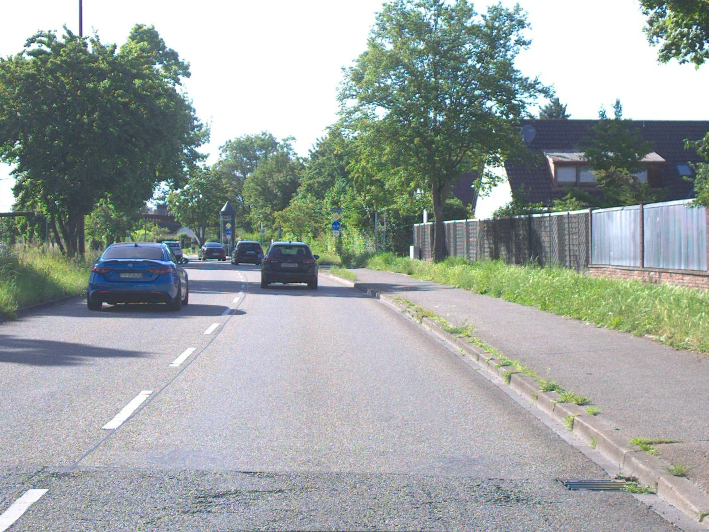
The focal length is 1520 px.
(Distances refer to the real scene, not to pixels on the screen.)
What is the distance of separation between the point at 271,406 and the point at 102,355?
586 cm

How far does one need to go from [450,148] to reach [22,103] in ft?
51.4

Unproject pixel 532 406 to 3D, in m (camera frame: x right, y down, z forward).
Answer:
(1.72, 1.35, 14.73)

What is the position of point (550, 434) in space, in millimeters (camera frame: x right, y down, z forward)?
(1615, 1380, 12589)

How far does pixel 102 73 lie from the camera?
4952 cm

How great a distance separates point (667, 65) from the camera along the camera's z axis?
52.4ft

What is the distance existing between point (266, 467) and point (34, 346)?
11.4 m

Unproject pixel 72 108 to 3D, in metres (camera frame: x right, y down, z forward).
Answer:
(-9.74, -5.41, 52.22)

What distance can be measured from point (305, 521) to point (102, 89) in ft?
143

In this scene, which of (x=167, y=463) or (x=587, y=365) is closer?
(x=167, y=463)

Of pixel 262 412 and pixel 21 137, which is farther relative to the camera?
pixel 21 137

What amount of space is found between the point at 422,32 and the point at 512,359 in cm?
4011

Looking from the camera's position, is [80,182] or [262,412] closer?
[262,412]

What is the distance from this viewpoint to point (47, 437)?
11717 mm

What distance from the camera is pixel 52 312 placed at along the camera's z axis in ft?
98.2

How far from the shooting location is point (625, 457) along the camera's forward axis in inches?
424

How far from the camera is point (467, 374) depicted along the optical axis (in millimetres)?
18341

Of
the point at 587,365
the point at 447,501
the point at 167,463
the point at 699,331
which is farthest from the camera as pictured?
the point at 699,331

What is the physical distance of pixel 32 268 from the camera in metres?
34.4

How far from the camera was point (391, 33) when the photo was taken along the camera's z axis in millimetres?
59468

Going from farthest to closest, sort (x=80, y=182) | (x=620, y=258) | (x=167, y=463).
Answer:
1. (x=80, y=182)
2. (x=620, y=258)
3. (x=167, y=463)

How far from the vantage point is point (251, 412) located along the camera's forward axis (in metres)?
13.8

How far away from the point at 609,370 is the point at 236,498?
27.7ft
